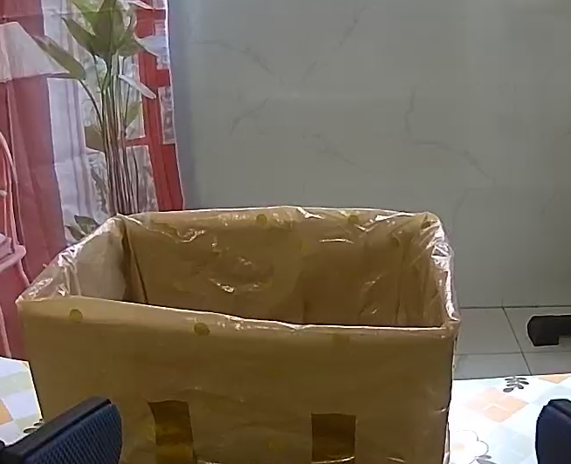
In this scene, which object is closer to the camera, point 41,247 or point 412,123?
point 41,247

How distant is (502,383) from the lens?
67.4 cm

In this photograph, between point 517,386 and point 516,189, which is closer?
point 517,386

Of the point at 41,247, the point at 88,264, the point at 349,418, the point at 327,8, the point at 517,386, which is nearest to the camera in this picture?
the point at 349,418

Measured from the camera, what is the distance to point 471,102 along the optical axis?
1.732 metres

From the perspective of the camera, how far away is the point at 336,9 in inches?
66.79

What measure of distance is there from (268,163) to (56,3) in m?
0.772

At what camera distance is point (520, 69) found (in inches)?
66.30

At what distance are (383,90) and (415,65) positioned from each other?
0.110 meters

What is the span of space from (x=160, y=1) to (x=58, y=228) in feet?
2.039

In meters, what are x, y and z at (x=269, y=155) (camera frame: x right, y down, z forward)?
(-0.046, -0.216, 1.837)

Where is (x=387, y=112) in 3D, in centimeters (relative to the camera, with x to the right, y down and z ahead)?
(27.8, -33.2, 176.5)

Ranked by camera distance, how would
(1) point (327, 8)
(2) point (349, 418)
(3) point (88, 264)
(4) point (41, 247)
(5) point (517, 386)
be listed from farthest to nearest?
(1) point (327, 8), (4) point (41, 247), (5) point (517, 386), (3) point (88, 264), (2) point (349, 418)

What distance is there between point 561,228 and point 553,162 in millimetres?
202

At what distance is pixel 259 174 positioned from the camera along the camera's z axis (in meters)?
1.858

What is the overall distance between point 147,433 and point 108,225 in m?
0.204

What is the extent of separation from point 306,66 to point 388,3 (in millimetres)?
287

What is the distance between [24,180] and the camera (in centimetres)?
131.3

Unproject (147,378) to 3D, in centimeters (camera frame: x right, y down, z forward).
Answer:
(-9.0, 9.4, 40.9)

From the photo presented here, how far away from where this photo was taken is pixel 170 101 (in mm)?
1646

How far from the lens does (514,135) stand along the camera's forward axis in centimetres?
174.5

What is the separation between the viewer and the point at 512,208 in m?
1.811

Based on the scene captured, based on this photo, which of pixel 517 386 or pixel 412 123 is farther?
pixel 412 123
